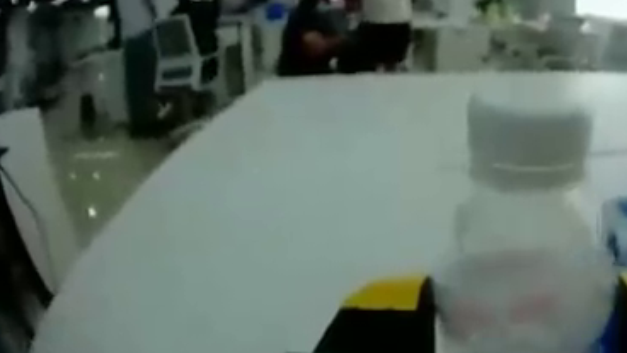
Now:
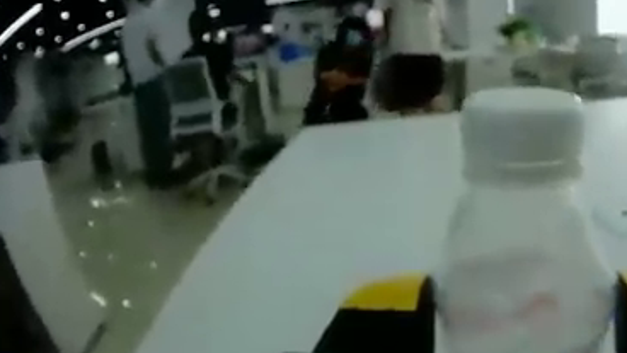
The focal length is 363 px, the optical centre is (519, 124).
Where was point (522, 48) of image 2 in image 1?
[494, 22]
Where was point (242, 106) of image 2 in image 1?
[224, 62]
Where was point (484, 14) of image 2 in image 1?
out of view
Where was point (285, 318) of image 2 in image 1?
[212, 190]
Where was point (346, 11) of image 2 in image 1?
out of view
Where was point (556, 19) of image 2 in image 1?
out of view
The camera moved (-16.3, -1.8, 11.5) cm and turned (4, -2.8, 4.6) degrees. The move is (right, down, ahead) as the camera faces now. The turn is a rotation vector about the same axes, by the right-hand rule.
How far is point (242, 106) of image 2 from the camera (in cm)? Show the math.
In image 1: (224, 62)
Lens distortion: too large to triangulate
Depth by eye ~ 253.3 cm
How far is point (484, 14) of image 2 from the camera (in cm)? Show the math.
In image 1: out of view, so can't triangulate
Depth by eye ~ 543.0 cm
